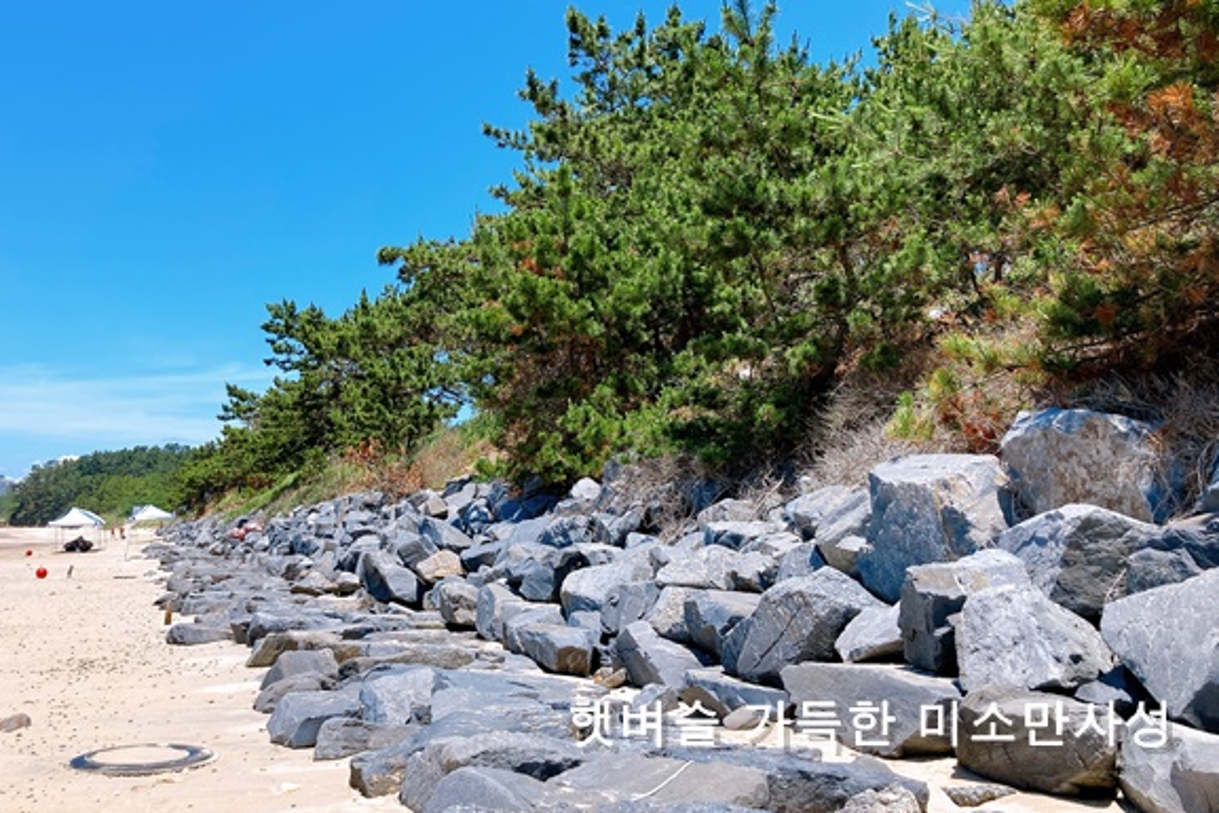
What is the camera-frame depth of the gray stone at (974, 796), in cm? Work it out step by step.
Opposite edges: (943, 791), (1015, 791)
Physical span across the view ≈ 29.2 cm
Span in pixels = 1015 - 943 = 72 px
Focal length ≈ 1070 px
Distance from the camera = focal length · physical span / span in pixels = 1070 · 29.2 / 72 = 433.9 cm
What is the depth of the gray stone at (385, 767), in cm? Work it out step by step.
Opposite edges: (349, 765), (407, 765)
Physical span across the view ≈ 29.9 cm
Span in pixels = 407 - 349 = 58 px
Distance from the camera = focal length · physical span / span in pixels = 1070 · 29.9 / 58 = 551.6 cm
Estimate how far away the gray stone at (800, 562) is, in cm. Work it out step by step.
Opposite edges: (775, 580), (824, 560)
Physical span across the view ≈ 37.3 cm
Span in pixels = √((824 - 775)² + (580 - 560)²) = 53 px
Distance from the camera = focal length · physical span / span in pixels = 1070 · 37.3 / 53 = 753.0 cm
